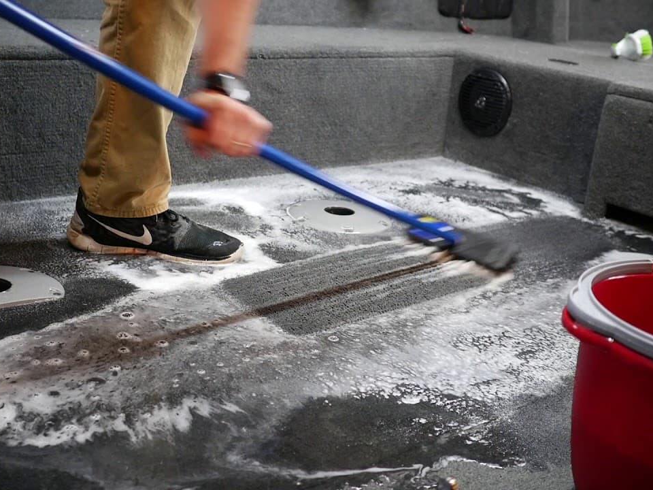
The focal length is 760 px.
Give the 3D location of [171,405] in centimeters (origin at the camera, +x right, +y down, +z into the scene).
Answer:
(-20, 21, 99)

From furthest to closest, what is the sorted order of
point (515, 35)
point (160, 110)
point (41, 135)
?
point (515, 35) > point (41, 135) > point (160, 110)

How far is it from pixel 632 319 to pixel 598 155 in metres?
1.07

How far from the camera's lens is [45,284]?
4.21ft

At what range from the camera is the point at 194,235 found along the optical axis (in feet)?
4.78

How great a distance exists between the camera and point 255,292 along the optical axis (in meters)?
1.35

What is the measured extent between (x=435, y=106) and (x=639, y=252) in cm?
83

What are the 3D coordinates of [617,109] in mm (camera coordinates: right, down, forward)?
(691, -322, 1844)

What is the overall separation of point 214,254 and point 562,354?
2.13 feet

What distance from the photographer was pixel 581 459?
842mm

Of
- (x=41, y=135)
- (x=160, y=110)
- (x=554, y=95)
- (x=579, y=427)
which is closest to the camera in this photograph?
(x=579, y=427)

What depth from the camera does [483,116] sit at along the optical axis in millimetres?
2252

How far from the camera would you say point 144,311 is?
4.05 feet

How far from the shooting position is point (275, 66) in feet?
6.42

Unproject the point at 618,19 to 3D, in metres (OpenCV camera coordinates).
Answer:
(1.16, -0.90, 3.09)

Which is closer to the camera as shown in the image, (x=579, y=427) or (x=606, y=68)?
(x=579, y=427)

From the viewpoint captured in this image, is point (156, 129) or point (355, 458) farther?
point (156, 129)

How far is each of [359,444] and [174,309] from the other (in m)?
0.45

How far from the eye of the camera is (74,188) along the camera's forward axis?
1.73 metres

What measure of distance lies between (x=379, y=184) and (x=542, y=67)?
0.56m

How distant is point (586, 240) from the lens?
178 cm

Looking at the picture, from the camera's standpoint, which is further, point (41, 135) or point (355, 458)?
point (41, 135)

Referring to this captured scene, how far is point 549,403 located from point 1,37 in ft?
4.36
